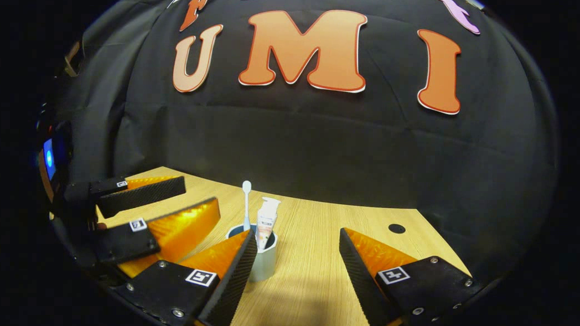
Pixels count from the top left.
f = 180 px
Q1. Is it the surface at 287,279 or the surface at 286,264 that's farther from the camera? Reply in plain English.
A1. Between the surface at 287,279 and the surface at 286,264, the more distant from the lens is the surface at 286,264.

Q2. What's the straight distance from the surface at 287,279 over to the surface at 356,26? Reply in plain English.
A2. The vector from the surface at 287,279 to the surface at 356,26 has a length of 72.1 centimetres.

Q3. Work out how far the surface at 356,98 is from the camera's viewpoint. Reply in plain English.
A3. Seen from the camera, the surface at 356,98 lies at a depth of 42.7 centimetres.

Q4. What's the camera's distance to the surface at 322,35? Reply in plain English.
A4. The surface at 322,35 lies at roughly 37.7 centimetres from the camera.

